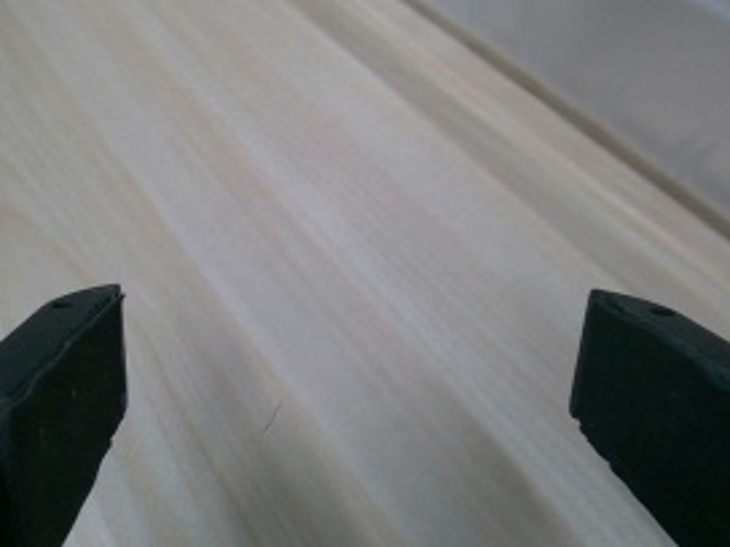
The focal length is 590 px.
* **the surface at (430, 108) to the surface at (607, 84) straight line:** 0.047 m.
* **the surface at (430, 108) depth from viewpoint:** 0.178 m.
* **foreground pick, the surface at (379, 60) vs the surface at (272, 234):** The surface at (272, 234).
* **depth to the surface at (127, 537):** 0.114 m.
* **nearest to cam (the surface at (301, 433)|the surface at (495, 229)):** The surface at (301, 433).
* **point-to-point distance the surface at (379, 60)–the surface at (301, 433):** 0.123 m.
* **the surface at (607, 84) camera range:** 0.157 m.
